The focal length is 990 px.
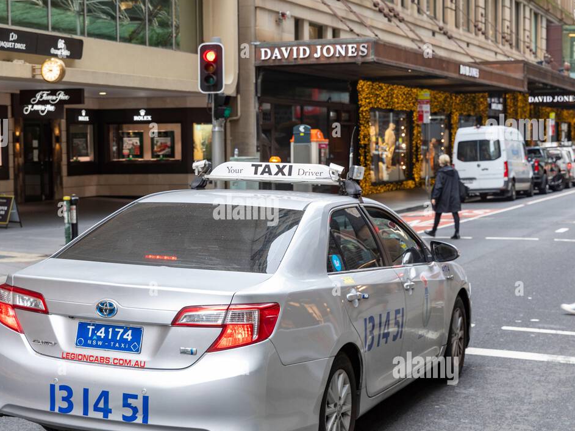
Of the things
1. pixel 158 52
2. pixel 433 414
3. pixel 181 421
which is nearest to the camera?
pixel 181 421

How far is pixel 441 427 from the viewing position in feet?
20.9

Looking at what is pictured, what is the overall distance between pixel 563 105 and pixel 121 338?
203 feet

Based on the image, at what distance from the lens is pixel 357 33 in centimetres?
3621

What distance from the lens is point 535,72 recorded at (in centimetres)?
4559

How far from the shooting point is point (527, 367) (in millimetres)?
8205

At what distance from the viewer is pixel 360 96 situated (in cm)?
3569

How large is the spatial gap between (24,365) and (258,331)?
1.23 metres

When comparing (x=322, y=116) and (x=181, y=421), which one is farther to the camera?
(x=322, y=116)

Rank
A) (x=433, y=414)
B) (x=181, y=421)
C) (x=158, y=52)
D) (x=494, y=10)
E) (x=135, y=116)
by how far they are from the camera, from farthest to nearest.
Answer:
(x=494, y=10)
(x=135, y=116)
(x=158, y=52)
(x=433, y=414)
(x=181, y=421)

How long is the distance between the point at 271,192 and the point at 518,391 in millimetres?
2601

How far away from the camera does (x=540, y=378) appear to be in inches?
307

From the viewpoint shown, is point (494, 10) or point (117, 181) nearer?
point (117, 181)

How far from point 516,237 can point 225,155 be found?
38.2ft

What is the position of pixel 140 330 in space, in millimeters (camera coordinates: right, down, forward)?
(-713, 556, 4748)

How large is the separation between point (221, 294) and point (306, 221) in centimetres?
101

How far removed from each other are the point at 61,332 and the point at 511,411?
3353mm

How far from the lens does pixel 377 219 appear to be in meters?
6.72

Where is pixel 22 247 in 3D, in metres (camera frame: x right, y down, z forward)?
(-4.77, 0.58, 17.57)

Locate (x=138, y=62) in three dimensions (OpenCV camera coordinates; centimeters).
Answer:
(-393, -404, 2596)

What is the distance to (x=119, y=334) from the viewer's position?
478cm

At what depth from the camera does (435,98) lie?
1677 inches

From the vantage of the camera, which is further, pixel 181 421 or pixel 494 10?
pixel 494 10
